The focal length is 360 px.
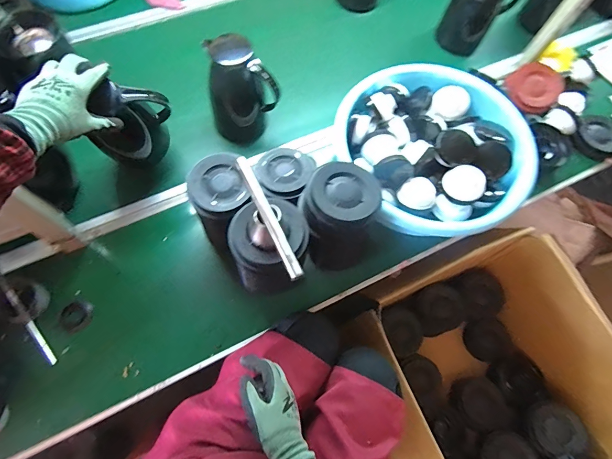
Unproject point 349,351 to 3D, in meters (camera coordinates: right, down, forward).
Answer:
(0.079, 0.227, 0.665)

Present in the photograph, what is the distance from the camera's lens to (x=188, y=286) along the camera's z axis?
72.6cm

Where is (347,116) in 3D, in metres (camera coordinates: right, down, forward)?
(0.088, -0.244, 0.770)

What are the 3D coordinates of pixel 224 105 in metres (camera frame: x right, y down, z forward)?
(-0.188, -0.284, 0.809)

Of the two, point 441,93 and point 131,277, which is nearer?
point 131,277

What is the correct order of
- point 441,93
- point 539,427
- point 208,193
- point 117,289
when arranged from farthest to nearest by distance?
1. point 539,427
2. point 441,93
3. point 117,289
4. point 208,193

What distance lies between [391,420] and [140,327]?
0.482m

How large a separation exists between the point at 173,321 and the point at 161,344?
0.046 m

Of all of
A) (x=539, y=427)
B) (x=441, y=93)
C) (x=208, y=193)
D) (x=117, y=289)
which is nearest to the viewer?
(x=208, y=193)

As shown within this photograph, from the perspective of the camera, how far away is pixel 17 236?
615 millimetres

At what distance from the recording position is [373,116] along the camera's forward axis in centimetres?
77.1

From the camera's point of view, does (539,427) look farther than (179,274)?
Yes

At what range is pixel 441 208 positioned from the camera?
744 mm

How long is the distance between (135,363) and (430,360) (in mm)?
850

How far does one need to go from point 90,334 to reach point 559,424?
114.6 cm

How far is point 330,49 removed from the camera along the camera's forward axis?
101.4cm

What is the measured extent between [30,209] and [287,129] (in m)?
0.572

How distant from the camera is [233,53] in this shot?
71.0cm

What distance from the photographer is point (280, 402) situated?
1.597 ft

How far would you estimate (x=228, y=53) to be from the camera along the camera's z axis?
27.88 inches

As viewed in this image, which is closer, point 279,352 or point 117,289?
point 279,352

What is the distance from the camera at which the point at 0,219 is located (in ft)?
1.903

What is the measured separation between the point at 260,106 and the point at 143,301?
496 mm
